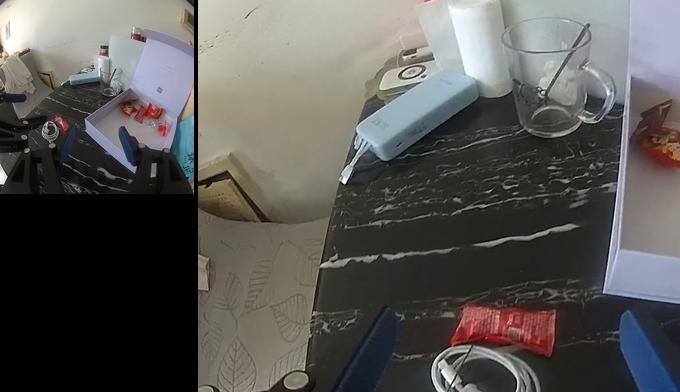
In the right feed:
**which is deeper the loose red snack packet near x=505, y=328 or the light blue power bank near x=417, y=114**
the light blue power bank

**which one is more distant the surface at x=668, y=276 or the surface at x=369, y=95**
the surface at x=369, y=95

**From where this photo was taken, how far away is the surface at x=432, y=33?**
0.439 m

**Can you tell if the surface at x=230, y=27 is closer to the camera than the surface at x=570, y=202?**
no

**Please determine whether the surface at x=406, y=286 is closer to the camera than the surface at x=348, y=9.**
yes

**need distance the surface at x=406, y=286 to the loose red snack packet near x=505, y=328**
0.095 m

